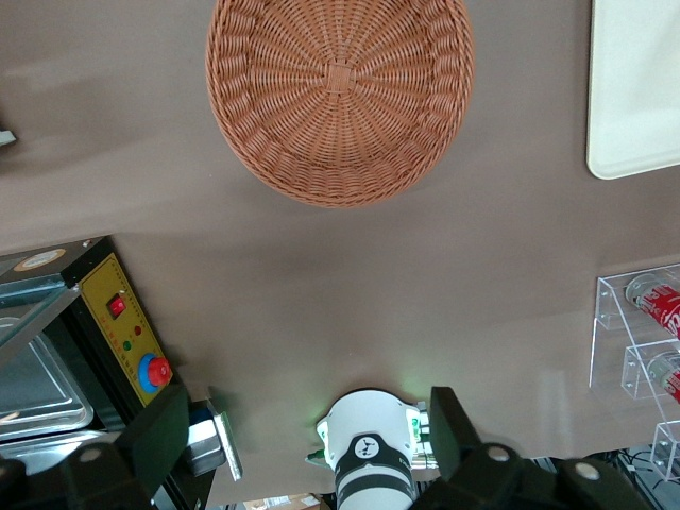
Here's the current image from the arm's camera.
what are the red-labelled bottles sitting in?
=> a clear plastic rack
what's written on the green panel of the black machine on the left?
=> that panel is actually yellow, and no clear writing can be made out on it.
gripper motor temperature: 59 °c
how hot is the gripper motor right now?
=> the gripper motor is at 59 °c.
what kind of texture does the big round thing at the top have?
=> a woven wicker texture
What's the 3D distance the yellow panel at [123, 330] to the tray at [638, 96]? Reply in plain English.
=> That's roughly 0.744 metres.
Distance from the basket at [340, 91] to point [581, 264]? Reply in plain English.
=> They're about 0.437 metres apart.
